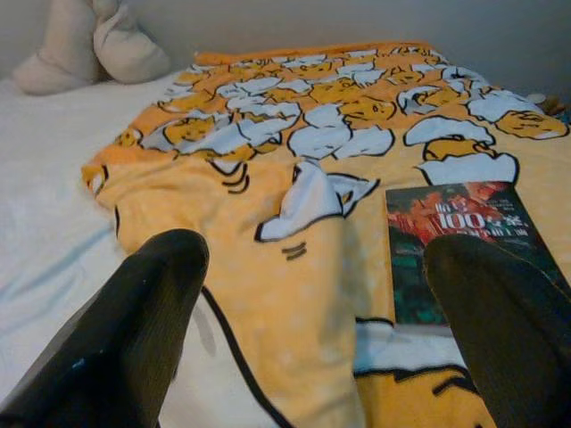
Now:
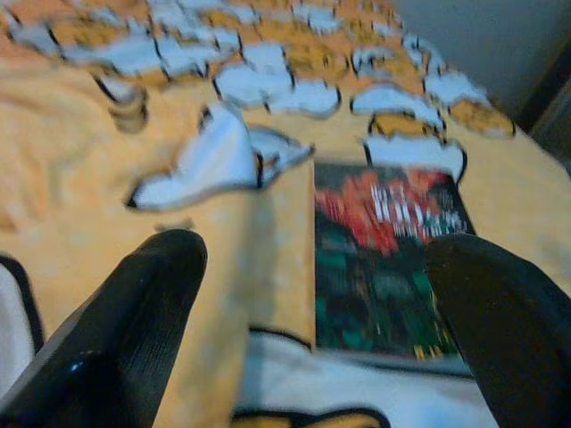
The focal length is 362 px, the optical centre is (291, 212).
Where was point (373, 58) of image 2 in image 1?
[416, 96]
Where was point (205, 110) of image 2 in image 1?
[294, 166]
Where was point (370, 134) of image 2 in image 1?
[425, 160]
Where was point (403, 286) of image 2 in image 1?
hidden
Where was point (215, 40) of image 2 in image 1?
[281, 113]
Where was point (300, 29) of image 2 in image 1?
[347, 87]
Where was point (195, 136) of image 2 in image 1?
[291, 187]
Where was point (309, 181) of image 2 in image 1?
[382, 206]
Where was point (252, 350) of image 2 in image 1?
[361, 329]
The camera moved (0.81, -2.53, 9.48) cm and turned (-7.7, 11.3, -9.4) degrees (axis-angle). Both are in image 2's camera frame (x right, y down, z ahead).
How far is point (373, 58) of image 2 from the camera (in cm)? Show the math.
Same point in image 1: (416, 96)
Lens distortion: small
Without the rotation = (416, 96) rotated by (7.7, -11.3, 9.4) degrees = (365, 64)
Parallax in x = 365 - 373 = -8 px, too small to triangulate
Depth by eye ≈ 69.3 cm
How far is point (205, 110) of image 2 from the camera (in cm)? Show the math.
Same point in image 1: (294, 166)
Lens distortion: small
Without the rotation = (294, 166) rotated by (7.7, -11.3, 9.4) degrees = (233, 109)
Parallax in x = 233 - 205 = 28 px
Pixels from centre = 233 - 291 = -58 px
Depth = (focal length × move right - pixels from centre × move ahead) / parallax = (362 × 0.81 - (-58) × 9.48) / 28 = (293.22 - (-549.84)) / 28 = 843.06 / 28 = 30.1 cm
